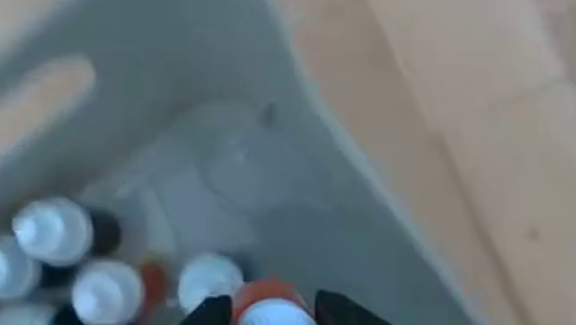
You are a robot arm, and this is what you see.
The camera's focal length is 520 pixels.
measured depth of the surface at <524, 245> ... 7.0 in
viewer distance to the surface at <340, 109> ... 7.5 in
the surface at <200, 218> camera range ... 7.2 in
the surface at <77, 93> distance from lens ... 7.7 in
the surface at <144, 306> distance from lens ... 6.8 in
